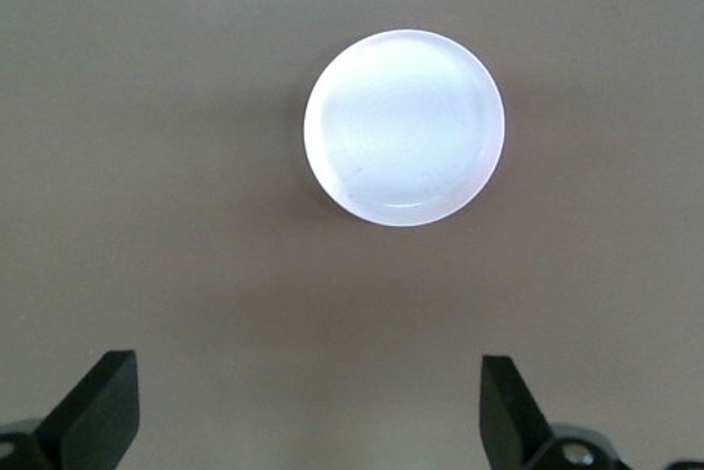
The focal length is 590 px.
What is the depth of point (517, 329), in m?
0.615
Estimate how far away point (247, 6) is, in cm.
52.8
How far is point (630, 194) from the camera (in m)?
0.579
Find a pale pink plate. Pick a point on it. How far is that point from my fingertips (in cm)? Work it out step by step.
Where the fingertips would meet: at (314, 369), depth ≈ 16.4 cm
Pale pink plate: at (406, 128), depth ≈ 55.6 cm
Forward = object depth − fingertip depth = 55.6 − 16.4 = 39.2 cm
Right of the fingertips ≈ 6.1 cm
Down from the fingertips ≈ -8.6 cm
Distance = √(forward² + right² + down²) = √(39.2² + 6.1² + (-8.6)²) = 40.6 cm
